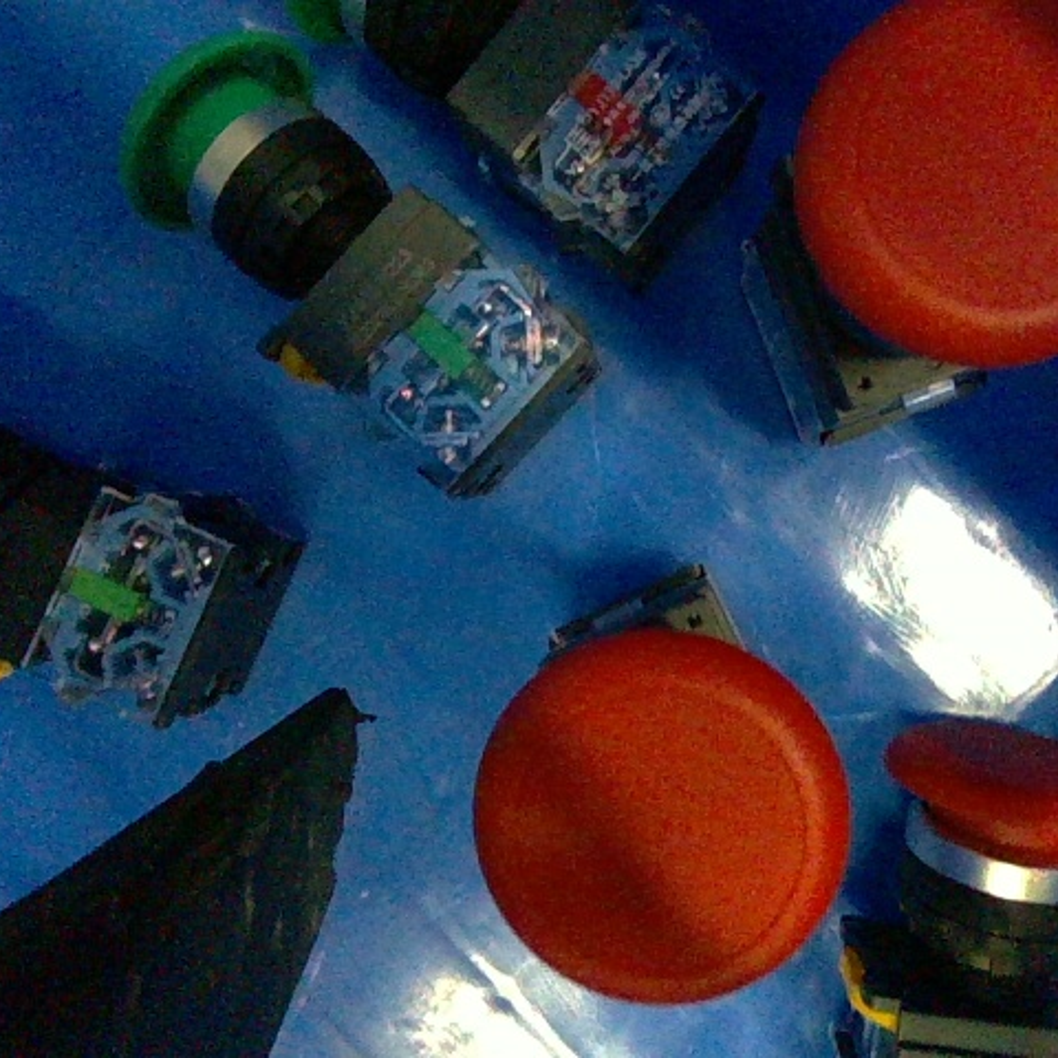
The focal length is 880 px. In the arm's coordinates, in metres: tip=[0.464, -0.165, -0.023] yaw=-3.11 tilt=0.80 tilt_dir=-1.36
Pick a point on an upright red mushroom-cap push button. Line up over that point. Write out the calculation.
Upright red mushroom-cap push button: at (660, 810)
Spot straight below the gripper: (712, 727)
Gap right in the picture ≈ -0.003 m
Gap up in the picture ≈ -0.009 m
Picture right, in the arm's axes = (cos(yaw), sin(yaw)) = (cos(-3.11), sin(-3.11)) = (-1.000, -0.032)
Picture up, in the arm's axes = (-sin(yaw), cos(yaw)) = (0.032, -1.000)
Move = gap right · picture right + gap up · picture up = -0.003 · (-1.000, -0.032) + (-0.009) · (0.032, -1.000) = (0.003, 0.009) m
New position = tip + move = (0.464, -0.165) + (0.003, 0.009) = (0.467, -0.156) m
Length of the move = √(0.003² + 0.009²) = 0.009 m
Lined up before the move (within 0.02 m)? 0.009 < 0.02, so yes
